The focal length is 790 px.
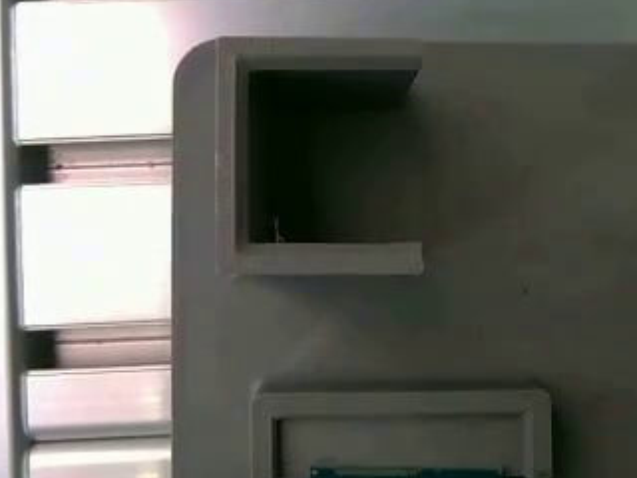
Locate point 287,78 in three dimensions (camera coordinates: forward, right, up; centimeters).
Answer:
(13.4, -0.5, 2.7)

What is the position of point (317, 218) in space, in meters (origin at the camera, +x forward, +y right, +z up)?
(0.165, 0.000, 0.004)

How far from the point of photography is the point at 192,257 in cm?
16.6

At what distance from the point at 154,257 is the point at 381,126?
56mm

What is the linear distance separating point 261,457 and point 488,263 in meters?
0.060

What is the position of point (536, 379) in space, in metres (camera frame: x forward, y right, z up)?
(0.164, 0.046, -0.029)

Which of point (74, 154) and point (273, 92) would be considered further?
point (74, 154)

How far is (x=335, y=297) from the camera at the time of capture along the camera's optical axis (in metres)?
0.164

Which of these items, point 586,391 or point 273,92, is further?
point 586,391

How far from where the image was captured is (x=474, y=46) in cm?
16.5

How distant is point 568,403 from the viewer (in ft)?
0.538

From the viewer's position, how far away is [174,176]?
6.56 inches

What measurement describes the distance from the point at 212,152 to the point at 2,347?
6.2cm

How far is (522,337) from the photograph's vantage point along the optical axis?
0.164 metres

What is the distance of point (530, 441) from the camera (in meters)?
0.153

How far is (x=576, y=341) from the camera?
0.164 m

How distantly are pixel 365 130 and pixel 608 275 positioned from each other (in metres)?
0.060

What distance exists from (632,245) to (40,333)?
0.422 feet

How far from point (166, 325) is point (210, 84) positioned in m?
0.052

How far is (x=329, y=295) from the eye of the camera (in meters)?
0.164
